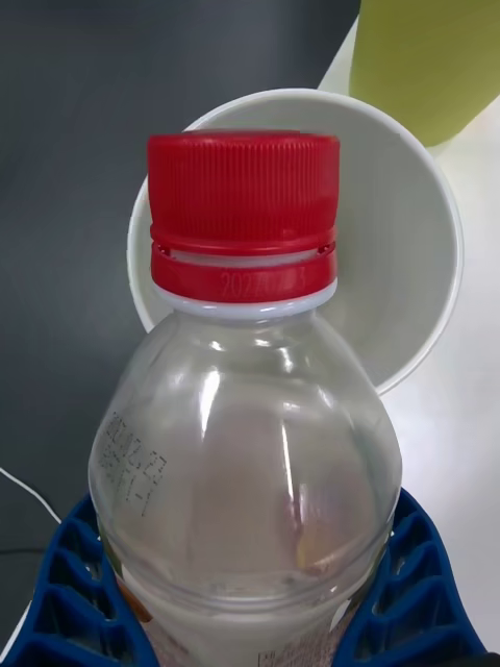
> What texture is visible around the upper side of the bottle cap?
The upper side of the cap is covered with fine vertical ridges.
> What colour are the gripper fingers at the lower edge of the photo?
The gripper fingers are dark blue.
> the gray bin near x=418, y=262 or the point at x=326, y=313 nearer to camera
the gray bin near x=418, y=262
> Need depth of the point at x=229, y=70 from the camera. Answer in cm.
128.5 cm
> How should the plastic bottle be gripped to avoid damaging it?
The bottle should be held with gentle, even pressure on both sides so that its thin plastic walls are not crushed.
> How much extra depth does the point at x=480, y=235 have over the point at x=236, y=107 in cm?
21.5 cm
